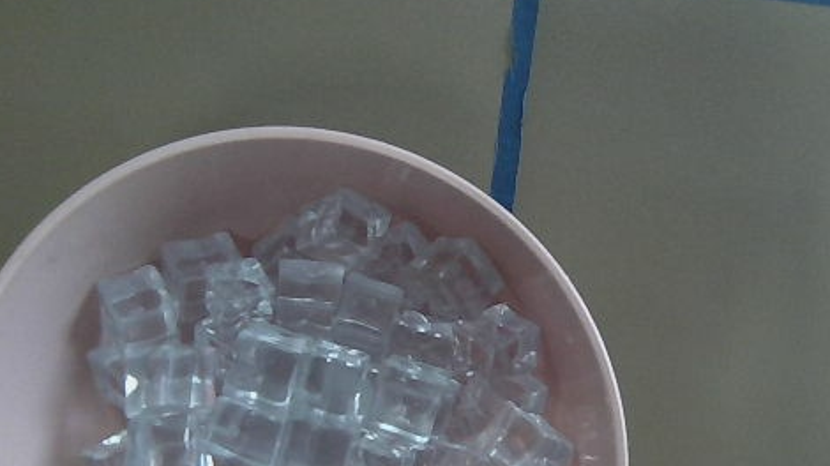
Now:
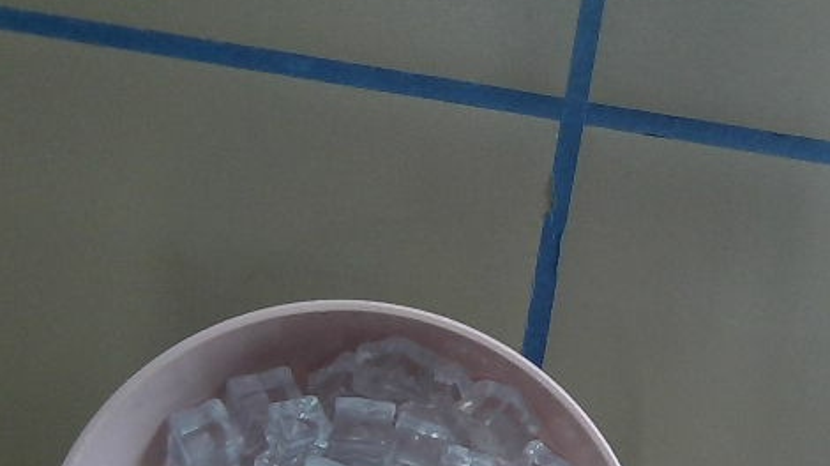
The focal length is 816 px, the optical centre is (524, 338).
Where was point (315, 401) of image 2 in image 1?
[256, 265]
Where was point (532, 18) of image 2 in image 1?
out of view
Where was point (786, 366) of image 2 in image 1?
[772, 225]
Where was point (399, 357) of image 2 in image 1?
[346, 213]
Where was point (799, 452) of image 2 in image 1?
[788, 318]
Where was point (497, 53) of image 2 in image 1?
out of view
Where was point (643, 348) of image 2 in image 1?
[617, 212]
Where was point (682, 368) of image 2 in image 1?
[659, 232]
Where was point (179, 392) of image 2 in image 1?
[104, 251]
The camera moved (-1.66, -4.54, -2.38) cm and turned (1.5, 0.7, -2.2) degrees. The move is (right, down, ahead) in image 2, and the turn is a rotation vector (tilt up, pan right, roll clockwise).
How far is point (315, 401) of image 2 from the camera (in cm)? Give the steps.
Match in image 1: (256, 265)
Lens distortion: small
Corrected for the turn = (256, 265) rotated by (-1.5, -0.7, 2.2) degrees = (248, 276)
Parallax in y = 276 - 401 = -125 px
Pixels from centre = 276 - 338 = -62 px
Depth = (focal length * move down - pixels from centre * move ahead) / parallax = (816 * (-4.54) - (-62) * (-2.38)) / (-125) = (-3704.64 - 147.56) / (-125) = -3852.2 / (-125) = 30.8 cm
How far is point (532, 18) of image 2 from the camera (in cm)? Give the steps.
Match in image 1: out of view, so can't triangulate
Estimated depth ~ 35.5 cm
